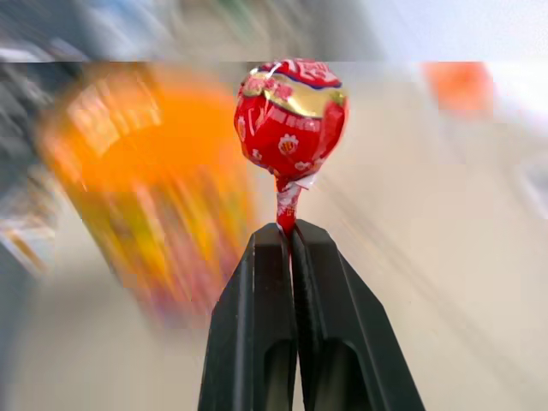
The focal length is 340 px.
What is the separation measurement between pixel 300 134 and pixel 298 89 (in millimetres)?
12

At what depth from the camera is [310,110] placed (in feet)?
0.255

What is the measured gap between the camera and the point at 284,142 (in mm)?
78

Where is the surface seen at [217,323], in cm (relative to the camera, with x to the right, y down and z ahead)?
(-1.0, 2.3, 6.4)

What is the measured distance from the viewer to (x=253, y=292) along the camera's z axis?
65mm

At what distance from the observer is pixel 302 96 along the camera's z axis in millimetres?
79

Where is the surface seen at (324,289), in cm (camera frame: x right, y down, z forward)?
(1.1, 1.7, 6.7)

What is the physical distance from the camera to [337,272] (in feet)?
0.238

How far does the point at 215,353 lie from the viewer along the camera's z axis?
6.0cm

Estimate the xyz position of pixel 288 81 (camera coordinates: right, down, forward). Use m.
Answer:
(0.005, -0.030, 0.082)

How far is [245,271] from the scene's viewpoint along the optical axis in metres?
0.072

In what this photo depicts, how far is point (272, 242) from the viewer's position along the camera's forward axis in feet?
0.264

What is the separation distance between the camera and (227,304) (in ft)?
0.217

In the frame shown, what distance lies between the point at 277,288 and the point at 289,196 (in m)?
0.032
